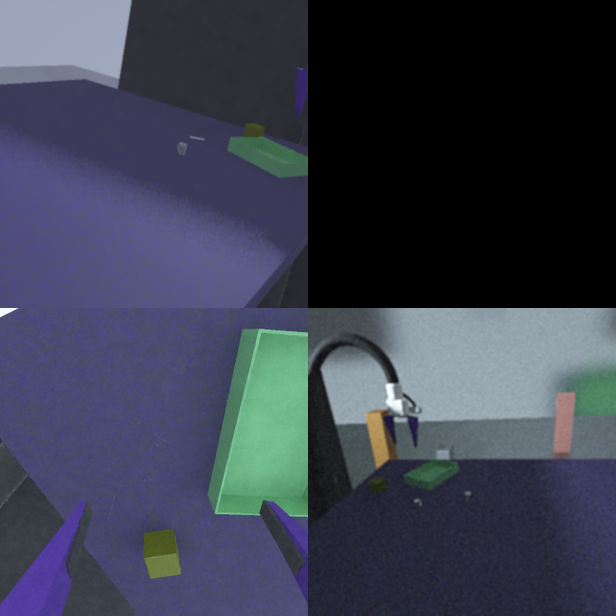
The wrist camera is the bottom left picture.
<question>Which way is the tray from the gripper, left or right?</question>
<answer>right</answer>
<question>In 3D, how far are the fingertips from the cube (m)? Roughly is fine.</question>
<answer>0.16 meters</answer>
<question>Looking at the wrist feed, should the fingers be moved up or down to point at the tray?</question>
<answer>up</answer>
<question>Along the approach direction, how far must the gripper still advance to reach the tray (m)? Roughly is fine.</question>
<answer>0.11 meters</answer>
